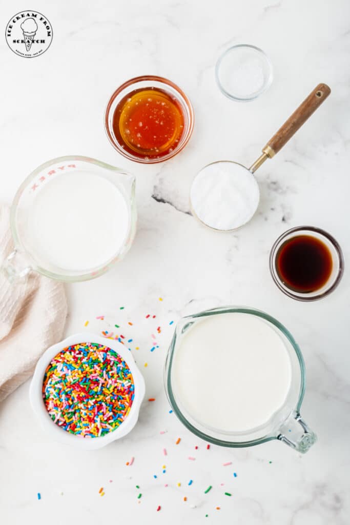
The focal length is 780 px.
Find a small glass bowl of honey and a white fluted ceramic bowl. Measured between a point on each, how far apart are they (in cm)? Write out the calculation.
Small glass bowl of honey: at (148, 119), depth ≈ 81.7 cm
White fluted ceramic bowl: at (45, 414), depth ≈ 79.0 cm
Difference across the image ≈ 32.1 cm
Depth difference = 81.7 - 79.0 = 2.7 cm
Total distance = sqrt(difference across the image^2 + depth difference^2) = sqrt(32.1^2 + 2.7^2) = 32.2 cm
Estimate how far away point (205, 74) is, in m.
0.83
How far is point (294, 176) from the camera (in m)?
0.82
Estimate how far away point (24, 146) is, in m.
0.83
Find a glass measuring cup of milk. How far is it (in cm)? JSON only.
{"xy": [238, 379], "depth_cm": 74.3}
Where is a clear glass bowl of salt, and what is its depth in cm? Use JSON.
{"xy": [243, 72], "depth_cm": 82.9}
